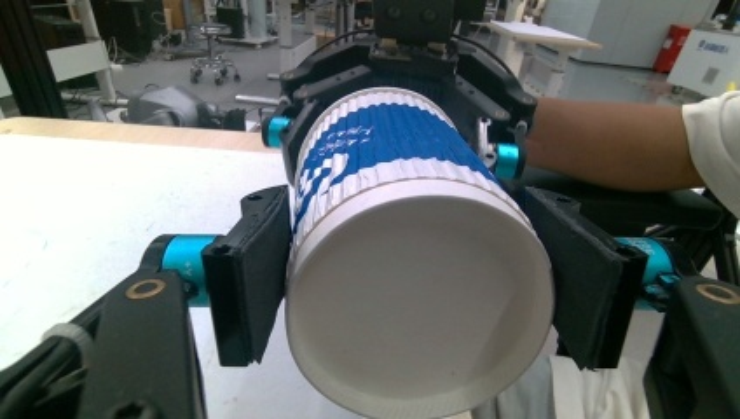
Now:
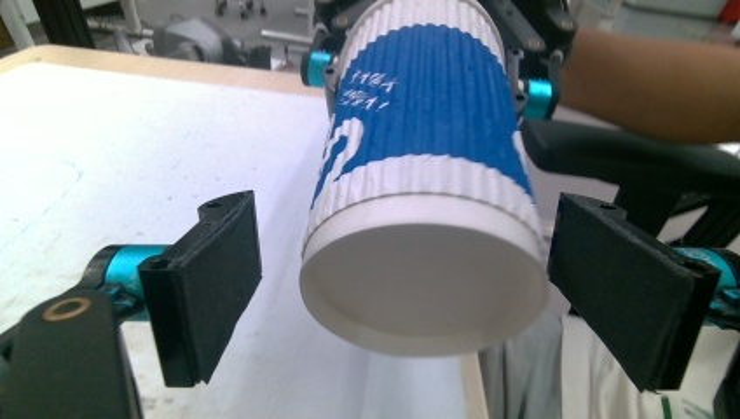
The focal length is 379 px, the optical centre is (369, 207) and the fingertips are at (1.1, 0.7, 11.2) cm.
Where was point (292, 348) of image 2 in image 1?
[273, 412]
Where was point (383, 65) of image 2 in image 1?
[358, 123]
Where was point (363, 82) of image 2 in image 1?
[341, 135]
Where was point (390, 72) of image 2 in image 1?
[366, 124]
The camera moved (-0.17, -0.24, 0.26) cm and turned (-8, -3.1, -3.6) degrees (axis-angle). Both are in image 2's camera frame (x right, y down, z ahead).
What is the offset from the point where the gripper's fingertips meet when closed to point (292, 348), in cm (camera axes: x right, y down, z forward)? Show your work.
In image 1: (273, 412)
Lens distortion: small
Without the rotation = (273, 412) rotated by (8, 3.1, 3.6) degrees = (290, 341)
Parallax in y = 341 - 348 = -7 px, too small to triangulate
Estimated depth ~ 21.9 cm
Right of the camera = (x - centre x) * depth / focal length = (292 - 369) * 21.9 / 379 = -4.4 cm
Down from the camera = (y - centre y) * depth / focal length = (348 - 207) * 21.9 / 379 = 8.1 cm
Offset = (right, down, depth) - fingertips = (-4.4, 8.1, 21.9) - (1.1, 0.7, 11.2) = (-5.5, 7.4, 10.7) cm
Between the fingers? no
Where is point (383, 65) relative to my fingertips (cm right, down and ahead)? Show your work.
In image 1: (358, 123)
Lens distortion: small
Without the rotation = (358, 123) rotated by (8, 3.1, 3.6) degrees = (386, 65)
Parallax in x = 386 - 383 = 3 px, too small to triangulate
Estimated depth ~ 13.1 cm
Right of the camera = (x - centre x) * depth / focal length = (383 - 369) * 13.1 / 379 = 0.5 cm
Down from the camera = (y - centre y) * depth / focal length = (65 - 207) * 13.1 / 379 = -4.9 cm
Offset = (right, down, depth) - fingertips = (0.5, -4.9, 13.1) - (1.1, 0.7, 11.2) = (-0.6, -5.6, 1.9) cm
Between the fingers? no
